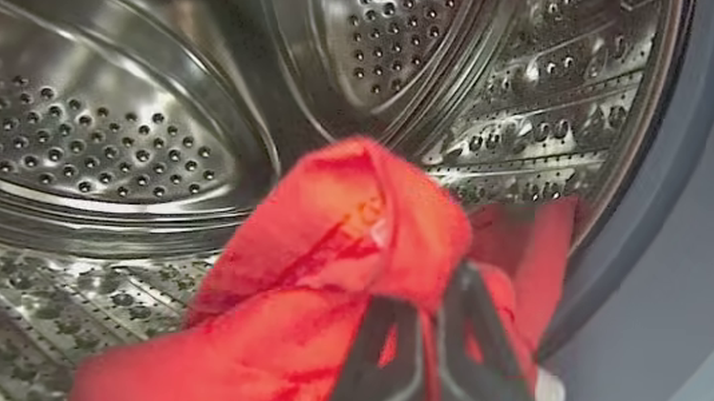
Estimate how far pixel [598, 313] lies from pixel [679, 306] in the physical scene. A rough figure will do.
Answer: The distance is about 4 centimetres.
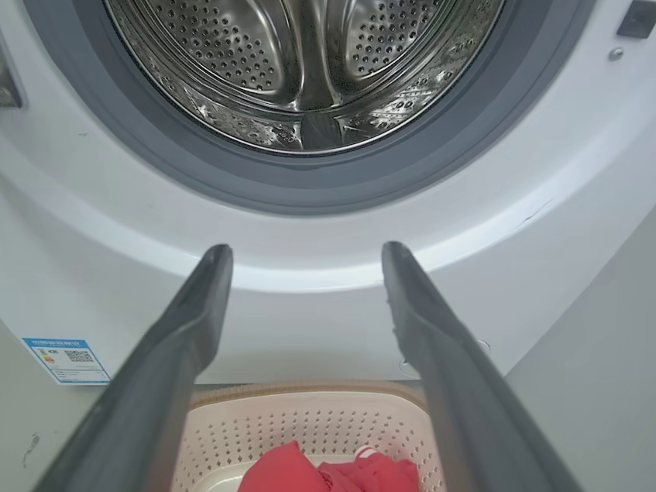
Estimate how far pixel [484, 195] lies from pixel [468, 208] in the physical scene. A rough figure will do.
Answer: The distance is about 2 centimetres.
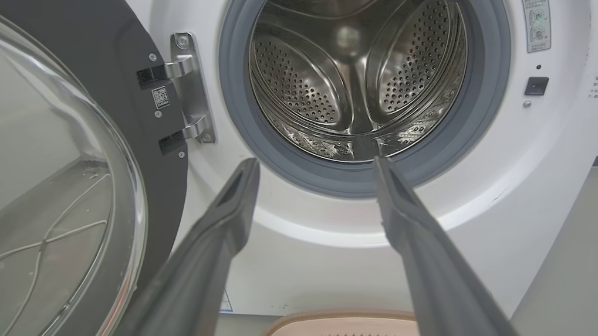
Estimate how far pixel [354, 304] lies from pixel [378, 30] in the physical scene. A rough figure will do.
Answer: The distance is about 59 centimetres.
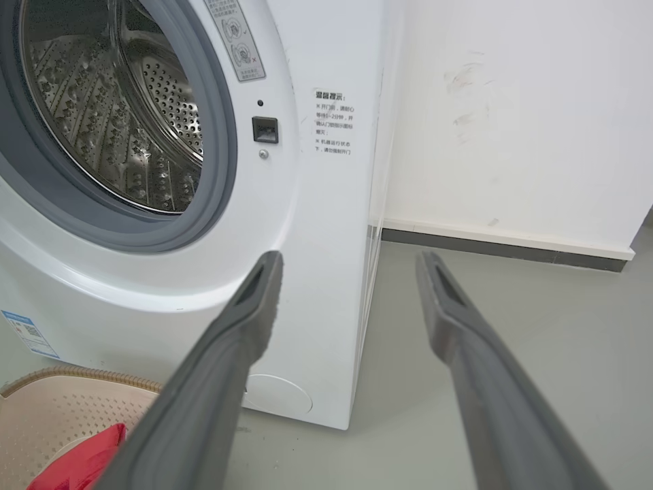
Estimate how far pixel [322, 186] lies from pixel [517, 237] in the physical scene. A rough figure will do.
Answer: The distance is about 80 centimetres.
